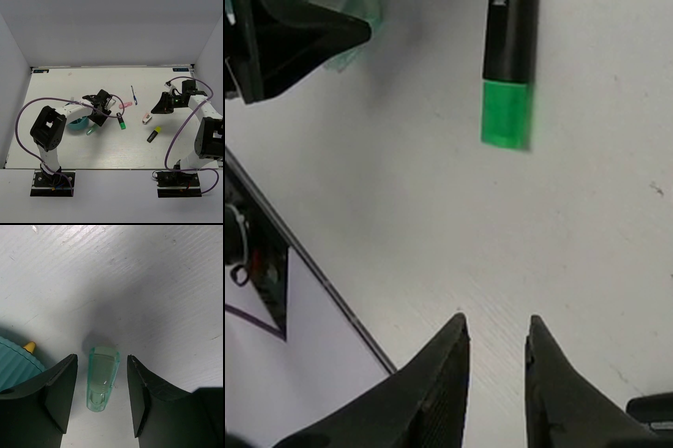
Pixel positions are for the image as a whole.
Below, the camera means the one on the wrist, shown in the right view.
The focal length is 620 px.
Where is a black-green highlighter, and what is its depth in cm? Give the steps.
Location: (511, 29)
Edges: (486, 31), (536, 34)
Apparent size = √((536 - 486)² + (34 - 31)²) = 50 px
Physical size ≈ 2.5 cm
Distance = focal length · physical size / apparent size = 620 · 2.5 / 50 = 31.0 cm
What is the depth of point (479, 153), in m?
0.348
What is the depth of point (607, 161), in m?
0.280
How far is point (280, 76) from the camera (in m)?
0.353
